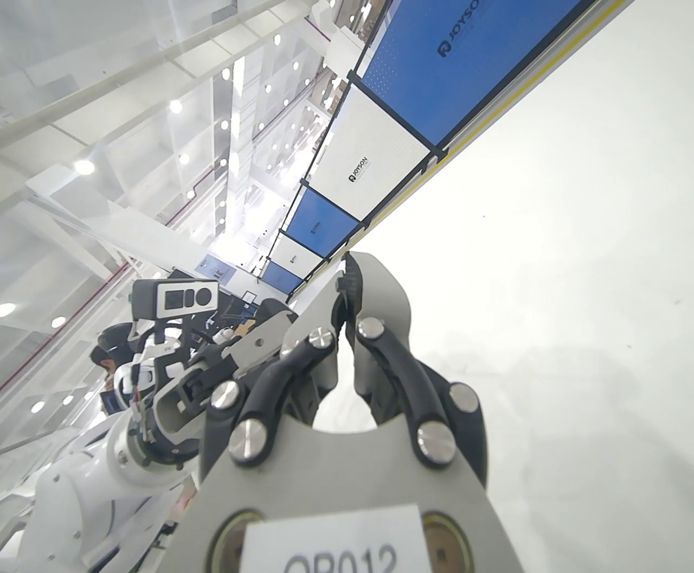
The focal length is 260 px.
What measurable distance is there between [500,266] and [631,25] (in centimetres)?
26.8

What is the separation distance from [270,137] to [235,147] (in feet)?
3.162

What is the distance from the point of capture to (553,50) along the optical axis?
1.520 meters

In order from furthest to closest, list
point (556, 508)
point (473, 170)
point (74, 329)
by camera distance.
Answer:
point (74, 329)
point (473, 170)
point (556, 508)

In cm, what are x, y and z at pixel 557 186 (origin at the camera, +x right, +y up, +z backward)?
(18.3, 7.8, -21.8)

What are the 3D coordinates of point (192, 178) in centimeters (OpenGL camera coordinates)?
(-416.4, 254.2, -637.0)

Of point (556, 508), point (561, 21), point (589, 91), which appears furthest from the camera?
point (561, 21)

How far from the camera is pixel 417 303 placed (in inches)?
12.16

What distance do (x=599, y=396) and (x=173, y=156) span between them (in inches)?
286.45

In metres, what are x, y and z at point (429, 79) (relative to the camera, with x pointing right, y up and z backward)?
(0.599, 1.489, -1.865)

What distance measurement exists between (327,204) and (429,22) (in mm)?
1918

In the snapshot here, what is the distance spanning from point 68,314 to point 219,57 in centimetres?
635.1

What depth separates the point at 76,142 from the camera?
376.3cm

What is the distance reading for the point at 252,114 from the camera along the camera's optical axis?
641.6 cm

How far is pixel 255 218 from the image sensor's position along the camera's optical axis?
21.000ft

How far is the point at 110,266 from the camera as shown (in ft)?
18.922

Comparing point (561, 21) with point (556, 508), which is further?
point (561, 21)

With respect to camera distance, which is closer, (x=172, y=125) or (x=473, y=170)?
(x=473, y=170)

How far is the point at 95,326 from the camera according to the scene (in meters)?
5.576

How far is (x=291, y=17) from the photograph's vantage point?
5.688 m

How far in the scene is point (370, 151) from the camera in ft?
8.072

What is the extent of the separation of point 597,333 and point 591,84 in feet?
0.860

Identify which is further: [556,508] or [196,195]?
[196,195]
